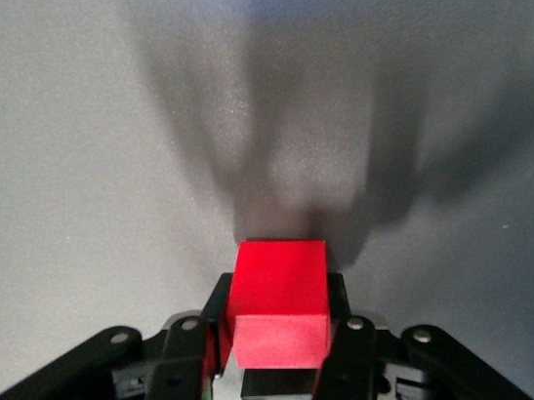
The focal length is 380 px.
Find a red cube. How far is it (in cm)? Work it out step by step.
Location: (277, 309)
Edges: (278, 241), (278, 368)
Span in the image = 368 − 241 = 127 px
Real span ≈ 4.6 cm
Depth = focal length × real span ÷ span in the image = 380 × 4.6 ÷ 127 = 13.8 cm
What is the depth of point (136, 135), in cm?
13.4
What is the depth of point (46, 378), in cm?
9.3
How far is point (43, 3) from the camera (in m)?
0.109
